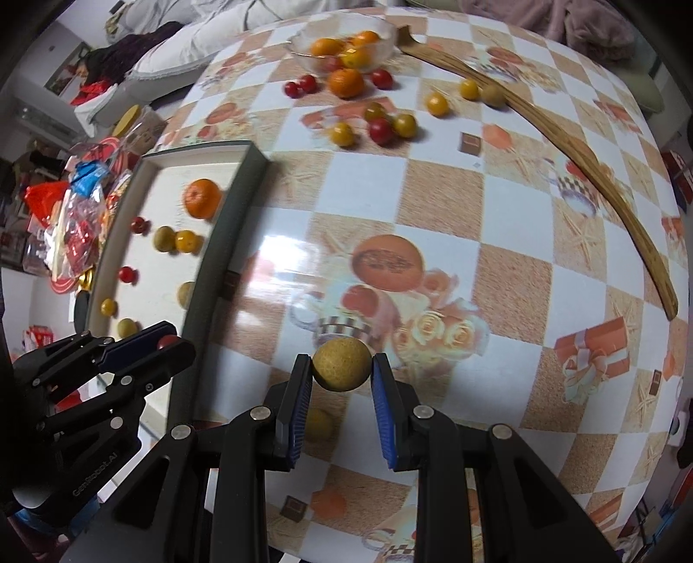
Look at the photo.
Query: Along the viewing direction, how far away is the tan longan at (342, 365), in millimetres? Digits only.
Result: 108
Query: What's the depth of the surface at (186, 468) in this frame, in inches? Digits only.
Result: 2.0
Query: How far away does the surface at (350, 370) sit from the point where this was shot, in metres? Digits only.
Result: 0.108
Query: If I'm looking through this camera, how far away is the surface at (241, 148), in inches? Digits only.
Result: 8.4
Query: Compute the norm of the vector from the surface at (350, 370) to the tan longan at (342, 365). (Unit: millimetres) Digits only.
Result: 4
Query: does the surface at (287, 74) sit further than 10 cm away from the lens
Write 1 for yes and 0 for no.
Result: 1
